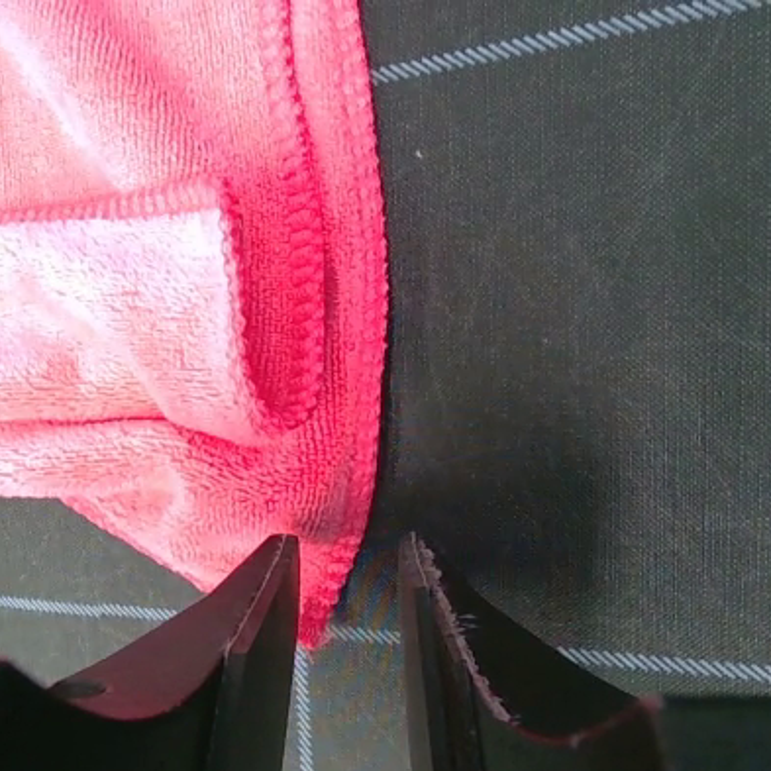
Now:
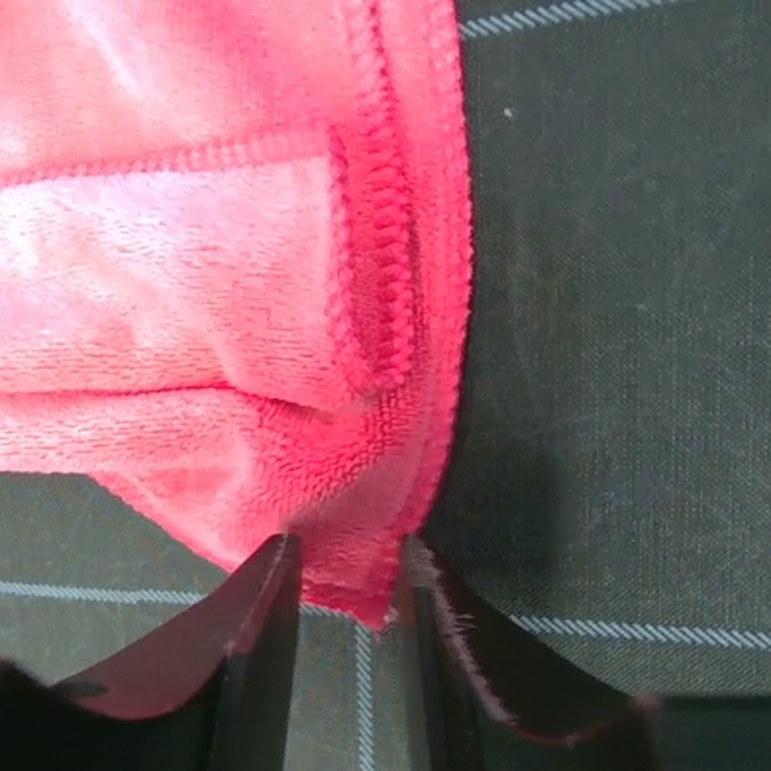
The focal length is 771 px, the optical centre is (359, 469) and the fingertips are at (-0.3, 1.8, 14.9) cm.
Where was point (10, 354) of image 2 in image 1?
out of view
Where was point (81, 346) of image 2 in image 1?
[30, 380]
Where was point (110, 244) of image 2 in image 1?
[49, 287]
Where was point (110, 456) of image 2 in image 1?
[59, 483]
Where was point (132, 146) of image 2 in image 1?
[78, 190]
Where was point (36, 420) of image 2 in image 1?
out of view
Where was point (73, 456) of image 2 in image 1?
[27, 482]
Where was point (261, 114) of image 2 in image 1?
[181, 165]
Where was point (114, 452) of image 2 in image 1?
[62, 479]
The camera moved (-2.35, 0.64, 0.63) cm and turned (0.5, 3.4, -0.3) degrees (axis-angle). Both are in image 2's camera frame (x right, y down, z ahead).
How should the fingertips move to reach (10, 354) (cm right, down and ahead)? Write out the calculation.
In image 1: out of view, so can't triangulate
Depth ≈ 15.0 cm
Right of the camera = (x - centre x) × depth / focal length = (10 - 359) × 15.0 / 771 = -6.8 cm
Down from the camera = (y - centre y) × depth / focal length = (354 - 469) × 15.0 / 771 = -2.2 cm
Offset = (right, down, depth) - fingertips = (-6.8, -2.2, 15.0) - (-0.3, 1.8, 14.9) = (-6.5, -4.0, 0.1) cm
Between the fingers? no
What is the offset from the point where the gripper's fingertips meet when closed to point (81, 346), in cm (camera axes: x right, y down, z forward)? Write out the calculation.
In image 1: (30, 380)
Lens distortion: small
With the camera's turn undone = (30, 380) rotated by (-0.5, -3.4, 0.3) degrees = (-25, 383)
Parallax in x = -25 - 81 = -106 px
Pixels from centre = -25 - 359 = -384 px
Depth = (focal length × move right - pixels from centre × move ahead) / parallax = (771 × (-2.35) - (-384) × 0.63) / (-106) = (-1811.85 - (-241.92)) / (-106) = -1569.93 / (-106) = 14.8 cm
Right of the camera = (x - centre x) × depth / focal length = (81 - 359) × 14.8 / 771 = -5.3 cm
Down from the camera = (y - centre y) × depth / focal length = (346 - 469) × 14.8 / 771 = -2.4 cm
Offset = (right, down, depth) - fingertips = (-5.3, -2.4, 14.8) - (-0.3, 1.8, 14.9) = (-5.0, -4.2, -0.1) cm
Between the fingers? no
